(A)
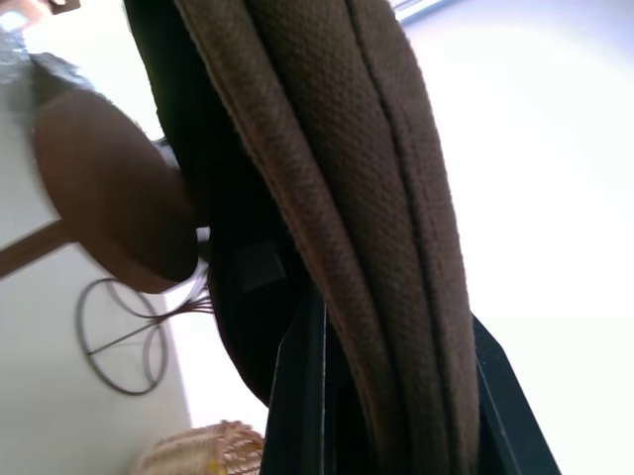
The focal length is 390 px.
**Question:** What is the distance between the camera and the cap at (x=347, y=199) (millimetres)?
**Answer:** That's 55 mm.

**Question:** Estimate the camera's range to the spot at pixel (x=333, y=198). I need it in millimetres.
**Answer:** Close to 56 mm.

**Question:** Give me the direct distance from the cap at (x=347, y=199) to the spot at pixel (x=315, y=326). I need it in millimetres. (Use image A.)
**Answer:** I get 28 mm.

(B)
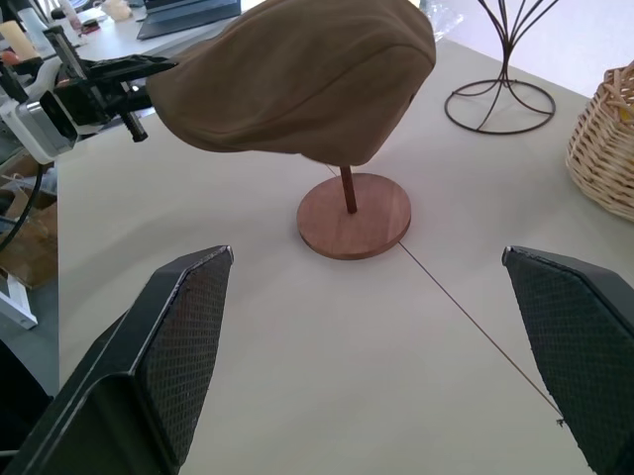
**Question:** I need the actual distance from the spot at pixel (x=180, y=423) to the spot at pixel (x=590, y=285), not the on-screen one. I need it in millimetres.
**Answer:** About 78 mm.

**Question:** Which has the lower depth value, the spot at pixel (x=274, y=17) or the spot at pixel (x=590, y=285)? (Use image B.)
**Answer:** The spot at pixel (x=590, y=285) is the nearer one.

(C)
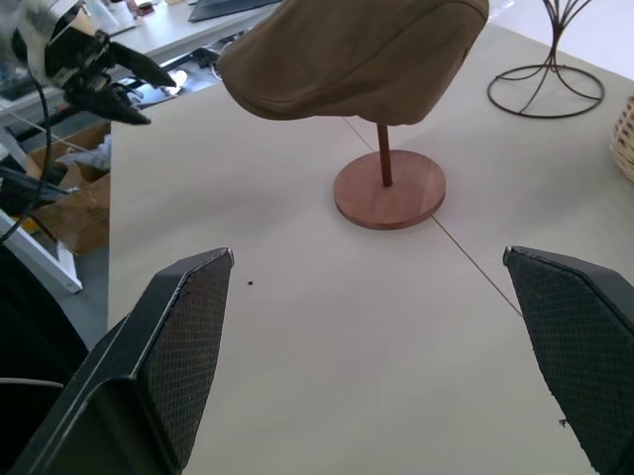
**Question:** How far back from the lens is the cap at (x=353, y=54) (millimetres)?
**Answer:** Approximately 303 mm.

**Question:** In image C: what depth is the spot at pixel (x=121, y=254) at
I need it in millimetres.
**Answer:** I'd say 513 mm.

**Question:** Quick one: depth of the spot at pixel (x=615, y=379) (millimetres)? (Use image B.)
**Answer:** Roughly 65 mm.

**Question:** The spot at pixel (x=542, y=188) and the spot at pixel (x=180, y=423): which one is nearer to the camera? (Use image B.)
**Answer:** the spot at pixel (x=180, y=423)

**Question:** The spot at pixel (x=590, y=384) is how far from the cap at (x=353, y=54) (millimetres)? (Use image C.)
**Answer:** ~288 mm

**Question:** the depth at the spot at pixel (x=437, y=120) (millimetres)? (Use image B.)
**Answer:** The spot at pixel (x=437, y=120) sits about 609 mm away.

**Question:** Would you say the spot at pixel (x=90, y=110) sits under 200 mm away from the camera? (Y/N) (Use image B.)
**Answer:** N

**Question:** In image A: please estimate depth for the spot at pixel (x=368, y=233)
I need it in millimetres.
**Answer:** Roughly 55 mm from the viewpoint.

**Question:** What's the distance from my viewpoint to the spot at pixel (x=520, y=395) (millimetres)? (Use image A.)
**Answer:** About 63 mm.

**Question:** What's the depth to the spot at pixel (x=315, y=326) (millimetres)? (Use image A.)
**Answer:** Estimated at 72 mm.

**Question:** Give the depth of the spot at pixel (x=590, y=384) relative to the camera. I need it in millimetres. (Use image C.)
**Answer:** It's about 71 mm away.

